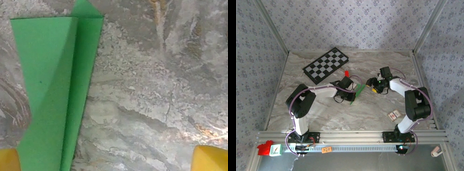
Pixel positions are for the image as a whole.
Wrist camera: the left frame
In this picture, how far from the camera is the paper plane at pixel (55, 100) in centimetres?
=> 16.7 centimetres
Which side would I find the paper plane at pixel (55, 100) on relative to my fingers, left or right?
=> left
